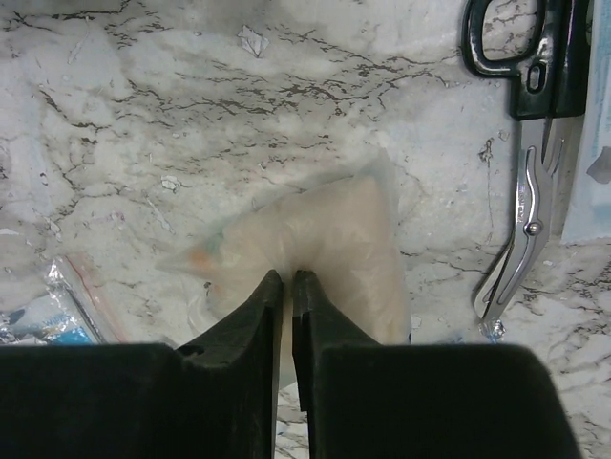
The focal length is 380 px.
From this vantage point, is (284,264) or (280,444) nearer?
(284,264)

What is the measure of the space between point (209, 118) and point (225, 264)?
0.064m

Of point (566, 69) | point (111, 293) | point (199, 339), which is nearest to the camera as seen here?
point (199, 339)

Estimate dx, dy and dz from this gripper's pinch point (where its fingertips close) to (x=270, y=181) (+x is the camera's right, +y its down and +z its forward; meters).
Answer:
(-0.009, -0.039, 0.010)

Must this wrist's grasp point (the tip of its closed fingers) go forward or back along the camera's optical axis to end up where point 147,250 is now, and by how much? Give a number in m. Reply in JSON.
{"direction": "forward", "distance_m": 0.030}

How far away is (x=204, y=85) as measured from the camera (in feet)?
0.482

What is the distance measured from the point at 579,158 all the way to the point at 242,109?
0.127 m

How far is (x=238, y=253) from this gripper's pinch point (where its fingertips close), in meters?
0.029

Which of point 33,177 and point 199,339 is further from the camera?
point 33,177

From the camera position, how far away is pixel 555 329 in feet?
0.569

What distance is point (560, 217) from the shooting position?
150 millimetres

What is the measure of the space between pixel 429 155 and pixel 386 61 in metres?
0.039

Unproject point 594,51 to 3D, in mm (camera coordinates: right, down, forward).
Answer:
(91, -57, 118)

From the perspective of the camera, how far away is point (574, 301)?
167 millimetres

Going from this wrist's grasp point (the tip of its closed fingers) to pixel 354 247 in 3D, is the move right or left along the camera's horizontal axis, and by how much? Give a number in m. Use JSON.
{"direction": "right", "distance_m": 0.025}

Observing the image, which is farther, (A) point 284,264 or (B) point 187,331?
(B) point 187,331

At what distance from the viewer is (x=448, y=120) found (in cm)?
14.2

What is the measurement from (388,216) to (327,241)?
0.028 metres

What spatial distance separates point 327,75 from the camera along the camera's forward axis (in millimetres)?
141

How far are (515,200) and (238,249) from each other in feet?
0.383

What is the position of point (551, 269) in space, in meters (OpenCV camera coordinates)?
(0.106, 0.016, 0.162)

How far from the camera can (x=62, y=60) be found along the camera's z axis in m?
0.149

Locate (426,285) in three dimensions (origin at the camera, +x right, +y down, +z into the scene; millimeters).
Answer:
(54, 25, 171)

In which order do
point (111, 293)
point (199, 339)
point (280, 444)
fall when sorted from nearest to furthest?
point (199, 339), point (111, 293), point (280, 444)

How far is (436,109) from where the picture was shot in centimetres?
14.1

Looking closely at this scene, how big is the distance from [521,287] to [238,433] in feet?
0.498

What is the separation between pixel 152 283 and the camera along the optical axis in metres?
0.187
